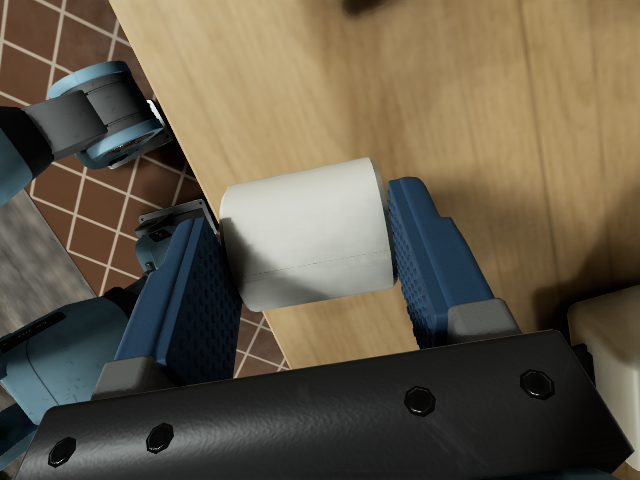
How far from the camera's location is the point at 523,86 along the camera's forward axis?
0.777 ft

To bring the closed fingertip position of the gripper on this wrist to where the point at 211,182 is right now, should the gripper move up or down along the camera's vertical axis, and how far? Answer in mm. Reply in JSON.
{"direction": "up", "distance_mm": 40}

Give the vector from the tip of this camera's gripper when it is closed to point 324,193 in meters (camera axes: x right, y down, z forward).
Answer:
(0.006, -0.016, -0.004)

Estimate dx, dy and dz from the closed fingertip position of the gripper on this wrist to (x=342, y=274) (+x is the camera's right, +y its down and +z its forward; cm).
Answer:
(1.2, 1.1, -0.3)

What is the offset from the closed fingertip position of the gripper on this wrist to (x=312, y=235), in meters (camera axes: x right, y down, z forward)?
(0.002, -0.002, -0.007)

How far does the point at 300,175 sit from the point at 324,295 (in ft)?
0.147

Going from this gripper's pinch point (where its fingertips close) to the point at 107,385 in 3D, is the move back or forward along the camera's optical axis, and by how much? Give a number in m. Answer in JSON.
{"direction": "back", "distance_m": 0.053}

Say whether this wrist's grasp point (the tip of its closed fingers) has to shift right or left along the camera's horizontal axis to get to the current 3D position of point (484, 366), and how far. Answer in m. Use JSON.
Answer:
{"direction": "right", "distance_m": 0.031}

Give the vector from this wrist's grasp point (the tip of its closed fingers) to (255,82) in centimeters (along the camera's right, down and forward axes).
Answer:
(-3.6, -10.0, 10.6)

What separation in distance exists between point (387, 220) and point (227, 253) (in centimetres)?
5.5

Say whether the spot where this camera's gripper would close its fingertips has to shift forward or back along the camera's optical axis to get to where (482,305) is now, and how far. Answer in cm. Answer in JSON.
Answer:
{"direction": "back", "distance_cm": 5.6}

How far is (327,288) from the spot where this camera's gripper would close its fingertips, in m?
0.018

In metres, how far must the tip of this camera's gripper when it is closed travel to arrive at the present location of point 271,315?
0.185

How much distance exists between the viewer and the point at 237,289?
0.131 m

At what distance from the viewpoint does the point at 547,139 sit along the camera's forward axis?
249 mm

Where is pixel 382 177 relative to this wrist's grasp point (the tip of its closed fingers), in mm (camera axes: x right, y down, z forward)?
(47, -43, 128)

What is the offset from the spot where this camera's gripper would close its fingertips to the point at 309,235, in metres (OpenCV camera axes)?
(0.001, -0.002, -0.007)

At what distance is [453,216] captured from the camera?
270 millimetres

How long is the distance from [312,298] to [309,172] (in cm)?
4.6

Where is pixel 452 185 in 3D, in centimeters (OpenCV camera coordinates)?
(9.2, -3.8, 26.1)
